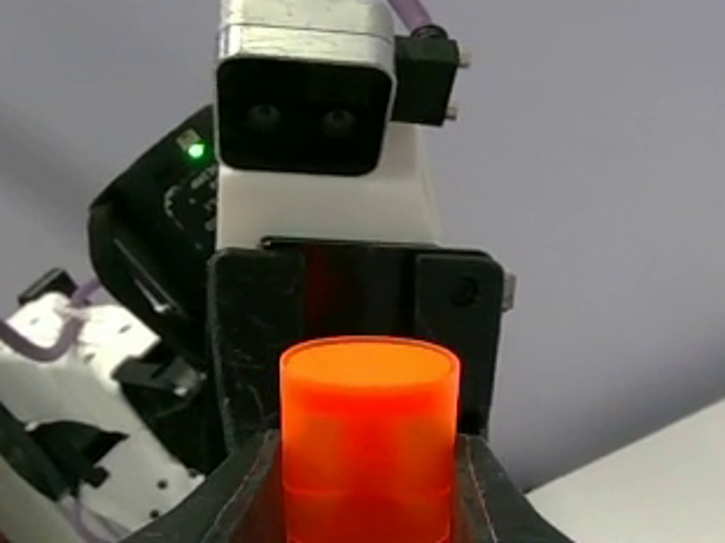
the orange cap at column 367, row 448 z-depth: 12.5 cm.
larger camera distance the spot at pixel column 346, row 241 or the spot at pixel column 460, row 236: The spot at pixel column 460, row 236.
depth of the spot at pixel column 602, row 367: 84.9 cm.
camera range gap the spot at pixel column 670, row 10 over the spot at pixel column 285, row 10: 51.0 cm.
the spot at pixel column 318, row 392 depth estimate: 12.7 cm.
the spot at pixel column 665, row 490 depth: 75.4 cm.
